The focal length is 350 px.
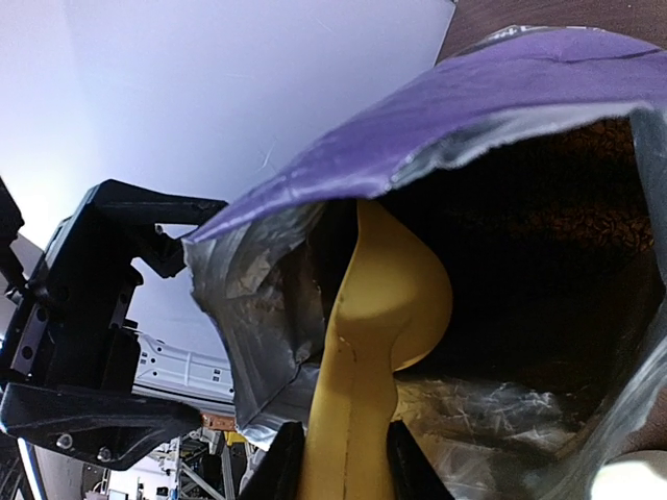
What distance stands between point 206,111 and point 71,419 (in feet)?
1.814

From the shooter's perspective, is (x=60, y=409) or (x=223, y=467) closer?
(x=60, y=409)

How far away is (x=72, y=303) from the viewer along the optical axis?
13.0cm

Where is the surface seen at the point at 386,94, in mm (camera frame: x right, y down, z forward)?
(89, -288, 619)

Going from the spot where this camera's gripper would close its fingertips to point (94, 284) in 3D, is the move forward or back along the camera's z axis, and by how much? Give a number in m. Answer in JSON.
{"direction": "forward", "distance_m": 0.054}

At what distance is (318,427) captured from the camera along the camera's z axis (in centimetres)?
8.1

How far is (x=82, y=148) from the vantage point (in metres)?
0.486

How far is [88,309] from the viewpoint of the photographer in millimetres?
140

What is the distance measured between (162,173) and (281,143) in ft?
0.710

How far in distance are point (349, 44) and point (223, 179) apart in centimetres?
33.4

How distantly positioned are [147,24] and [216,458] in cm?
430.4

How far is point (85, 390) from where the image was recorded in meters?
0.092

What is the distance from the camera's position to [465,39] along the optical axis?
498mm

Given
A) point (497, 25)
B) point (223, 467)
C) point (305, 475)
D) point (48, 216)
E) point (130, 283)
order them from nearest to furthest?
point (305, 475) < point (130, 283) < point (497, 25) < point (48, 216) < point (223, 467)

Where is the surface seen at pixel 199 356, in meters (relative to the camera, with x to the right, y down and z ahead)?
(-0.197, 0.155, 0.461)

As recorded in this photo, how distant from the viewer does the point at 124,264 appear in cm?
17.1

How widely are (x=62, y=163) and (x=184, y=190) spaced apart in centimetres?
24.4

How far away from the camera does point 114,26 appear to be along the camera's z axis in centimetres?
43.6

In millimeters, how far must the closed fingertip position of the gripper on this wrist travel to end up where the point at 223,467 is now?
4187

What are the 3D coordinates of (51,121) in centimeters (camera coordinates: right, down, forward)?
(-50.2, -22.1, 45.0)

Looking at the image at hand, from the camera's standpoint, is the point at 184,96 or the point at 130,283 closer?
the point at 130,283

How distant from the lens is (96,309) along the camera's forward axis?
0.478ft

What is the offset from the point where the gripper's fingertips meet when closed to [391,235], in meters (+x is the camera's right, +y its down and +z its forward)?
(0.020, -0.059, 0.050)

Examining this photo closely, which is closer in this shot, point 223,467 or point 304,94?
point 304,94

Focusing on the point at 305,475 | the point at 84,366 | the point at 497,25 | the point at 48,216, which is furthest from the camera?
the point at 48,216

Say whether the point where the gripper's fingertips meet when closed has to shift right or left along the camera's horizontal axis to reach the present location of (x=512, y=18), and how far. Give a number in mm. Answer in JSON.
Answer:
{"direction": "right", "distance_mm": 251}

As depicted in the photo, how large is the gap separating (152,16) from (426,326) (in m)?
0.637
